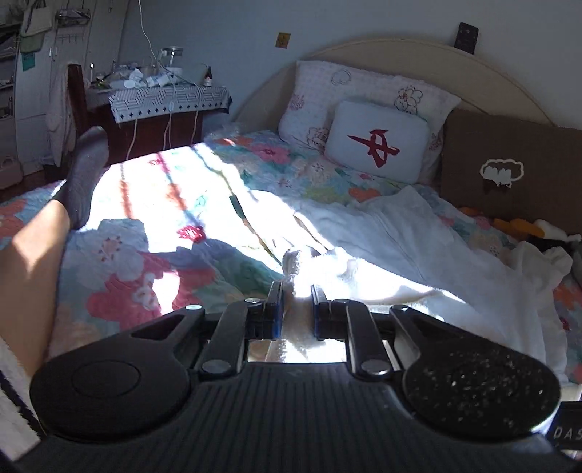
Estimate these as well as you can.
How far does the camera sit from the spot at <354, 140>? 34.1 inches
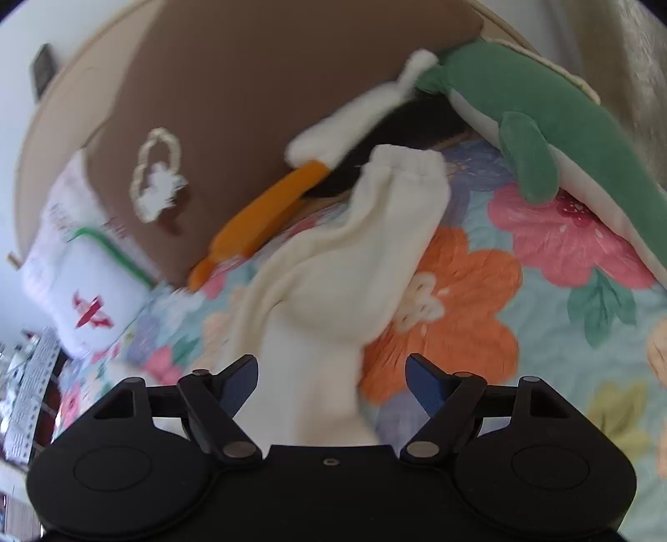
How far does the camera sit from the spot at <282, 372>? 8.2 inches
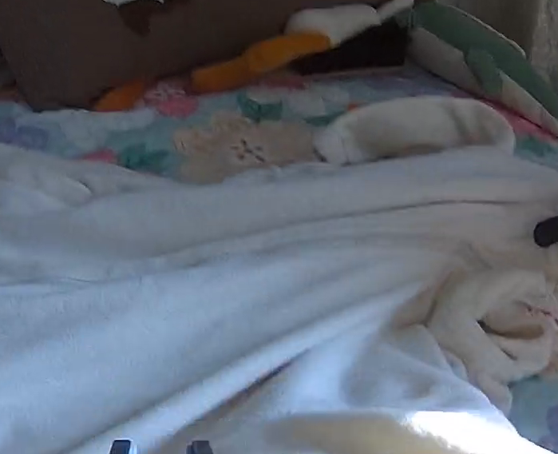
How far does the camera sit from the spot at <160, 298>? 16.0 inches
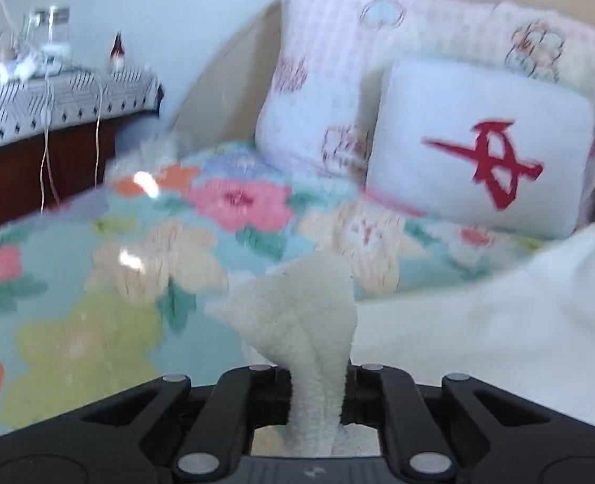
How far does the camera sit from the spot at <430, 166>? 20.9 inches
